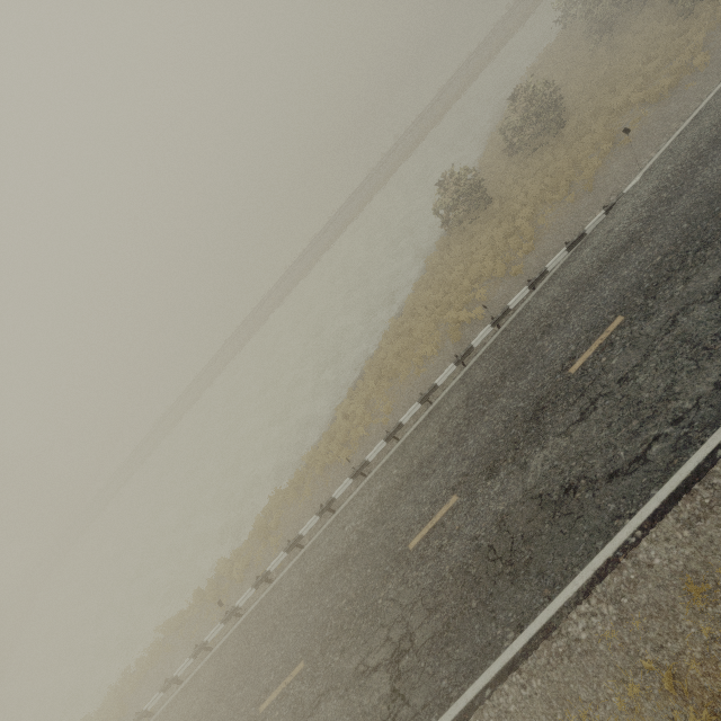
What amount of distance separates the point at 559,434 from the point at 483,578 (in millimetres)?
4404

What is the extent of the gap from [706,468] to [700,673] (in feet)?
12.5

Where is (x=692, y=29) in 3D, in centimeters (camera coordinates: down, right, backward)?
(-1508, 1513, -1644)

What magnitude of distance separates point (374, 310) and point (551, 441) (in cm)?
1541

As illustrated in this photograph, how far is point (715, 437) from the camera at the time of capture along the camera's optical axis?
791 cm

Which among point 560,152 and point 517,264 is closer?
point 517,264

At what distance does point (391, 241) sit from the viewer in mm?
28500

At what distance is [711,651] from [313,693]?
398 inches

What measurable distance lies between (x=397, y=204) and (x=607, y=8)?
17.1 meters

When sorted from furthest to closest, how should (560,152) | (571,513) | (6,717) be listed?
(6,717) → (560,152) → (571,513)

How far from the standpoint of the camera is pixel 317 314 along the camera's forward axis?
30.9 meters

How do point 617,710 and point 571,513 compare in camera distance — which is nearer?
point 617,710

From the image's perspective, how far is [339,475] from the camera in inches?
636

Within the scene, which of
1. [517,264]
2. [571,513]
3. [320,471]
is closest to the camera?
[571,513]

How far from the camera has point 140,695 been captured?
17188mm

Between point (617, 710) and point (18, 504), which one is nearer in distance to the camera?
point (617, 710)

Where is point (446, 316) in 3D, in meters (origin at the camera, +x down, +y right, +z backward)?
(-2.02, 3.90, -16.33)
